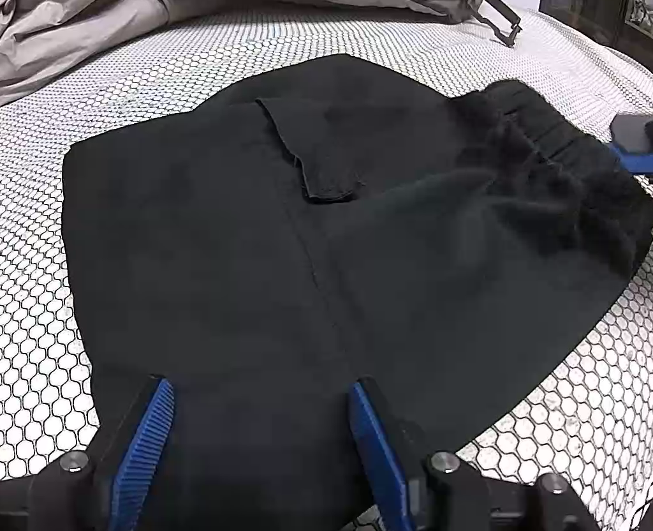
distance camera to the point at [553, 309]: 161 mm
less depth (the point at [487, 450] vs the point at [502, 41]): the point at [487, 450]
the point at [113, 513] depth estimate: 54 mm
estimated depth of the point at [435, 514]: 63 mm
